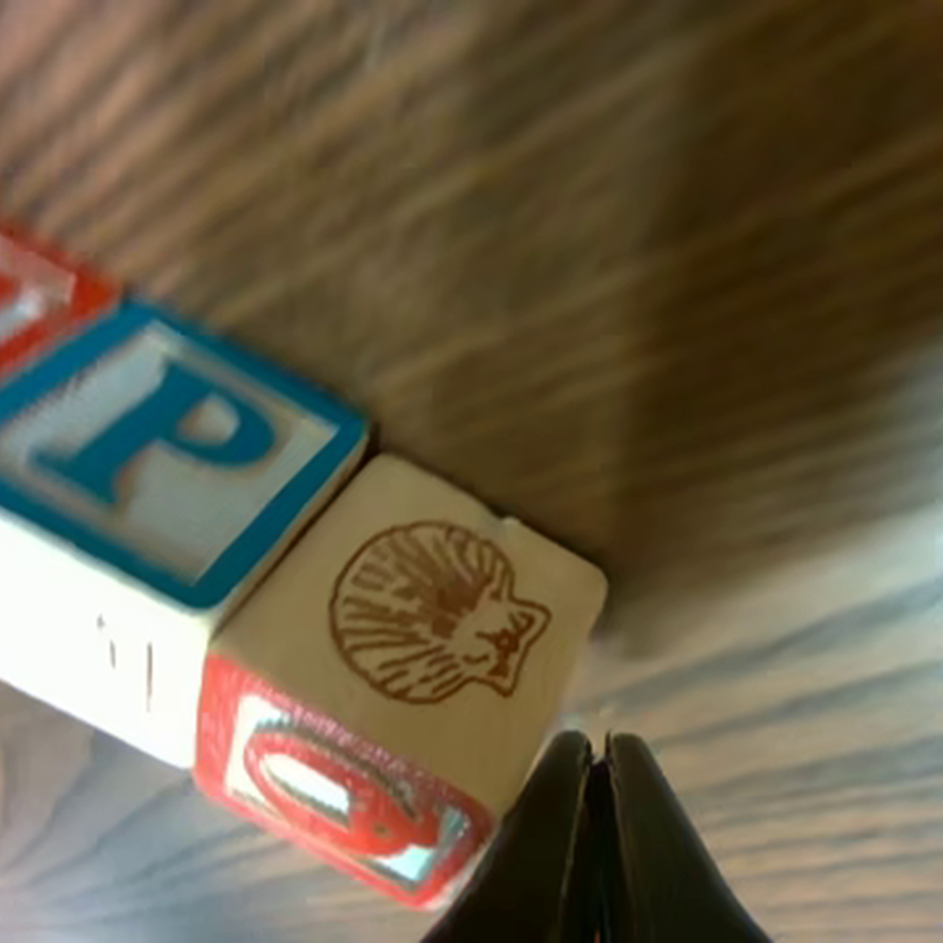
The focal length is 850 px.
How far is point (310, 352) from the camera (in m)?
0.089
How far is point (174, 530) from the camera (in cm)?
7.8
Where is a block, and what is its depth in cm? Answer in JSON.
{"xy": [394, 656], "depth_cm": 8.1}
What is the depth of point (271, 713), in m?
0.078
